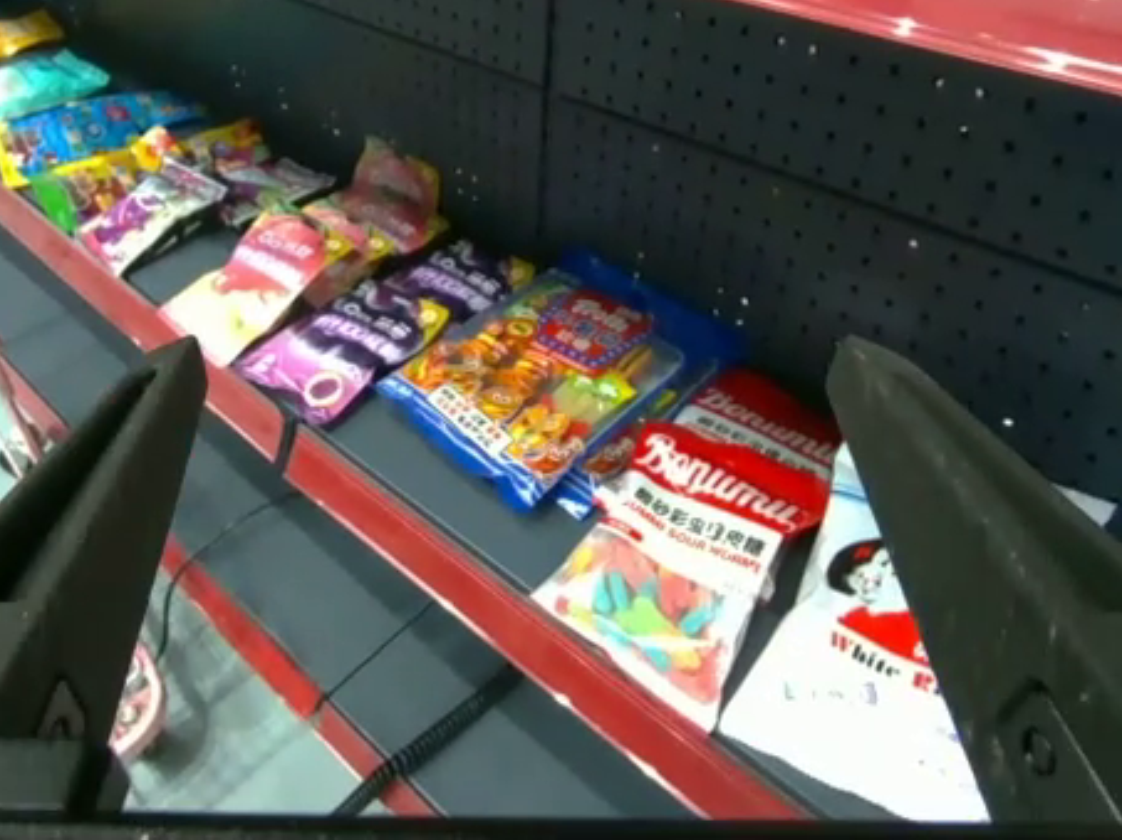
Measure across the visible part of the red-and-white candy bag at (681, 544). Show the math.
Physical size ≈ 16.3 cm
Opposite edges: (621, 665), (732, 446)
Size in the image = √((732 - 621)² + (665 - 446)²) = 246 px
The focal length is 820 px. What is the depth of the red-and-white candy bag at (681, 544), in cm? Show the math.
Depth = focal length × physical size / size in the image = 820 × 16.3 / 246 = 54.3 cm
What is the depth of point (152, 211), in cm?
82.4
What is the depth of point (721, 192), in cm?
61.4
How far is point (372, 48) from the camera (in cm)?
79.7
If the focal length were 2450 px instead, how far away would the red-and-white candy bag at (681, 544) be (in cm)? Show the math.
Depth = focal length × physical size / size in the image = 2450 × 16.3 / 246 = 162.3 cm
